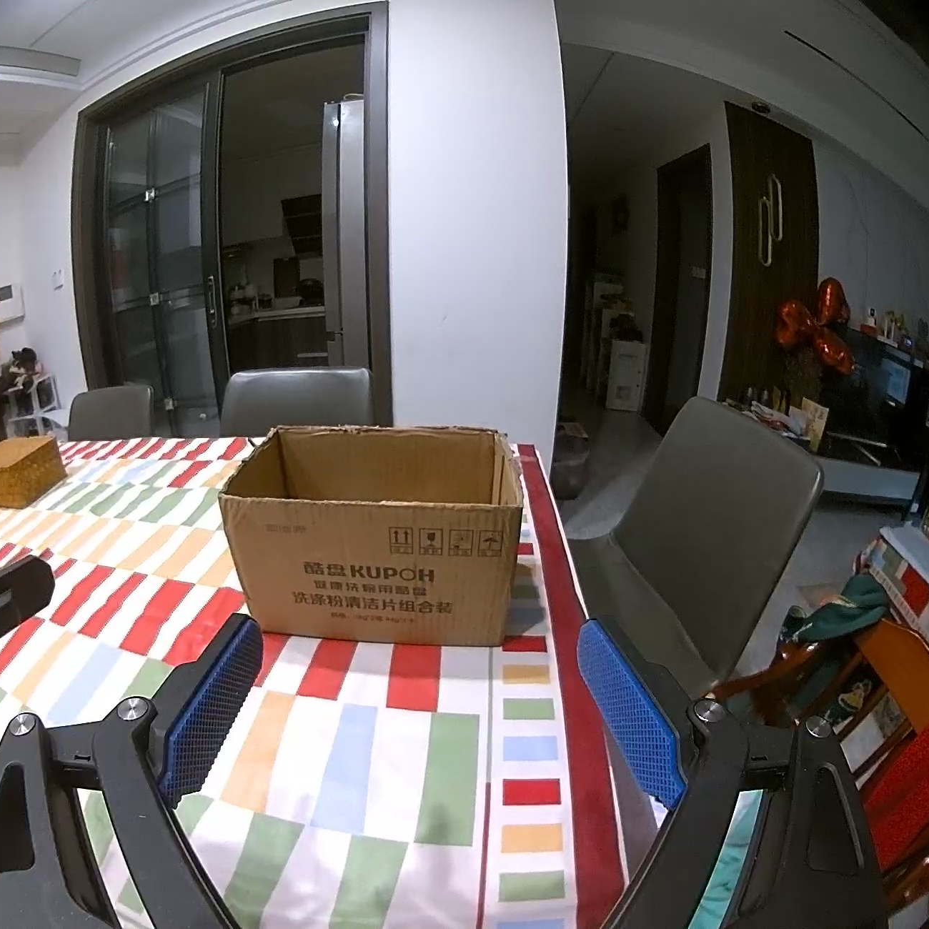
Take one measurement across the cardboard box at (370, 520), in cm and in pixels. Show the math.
True size ≈ 20.3 cm
Edges: (367, 640), (373, 428)
Size in pixels = √((373 - 367)² + (640 - 428)²) = 212 px
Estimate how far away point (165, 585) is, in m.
0.441
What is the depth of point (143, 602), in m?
0.414
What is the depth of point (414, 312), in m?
1.413
